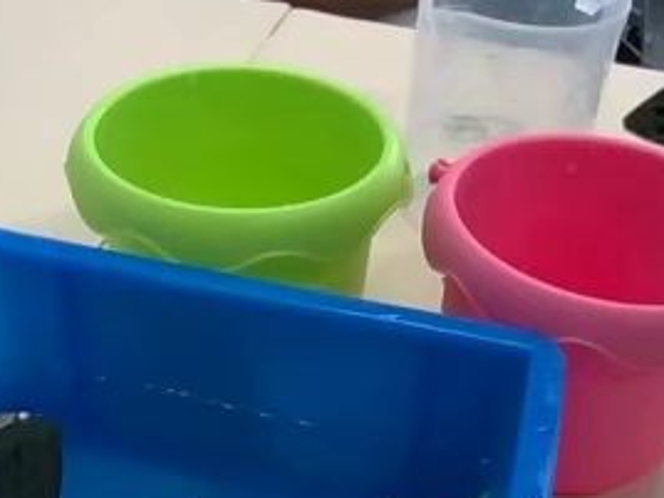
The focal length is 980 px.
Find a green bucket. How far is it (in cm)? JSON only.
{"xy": [251, 172], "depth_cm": 40.0}
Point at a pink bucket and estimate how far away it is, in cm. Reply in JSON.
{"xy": [610, 246], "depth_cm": 37.7}
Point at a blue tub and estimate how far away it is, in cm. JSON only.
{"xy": [286, 410], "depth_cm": 30.9}
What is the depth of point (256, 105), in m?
0.391
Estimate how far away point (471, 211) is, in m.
0.351
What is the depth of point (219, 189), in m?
0.400
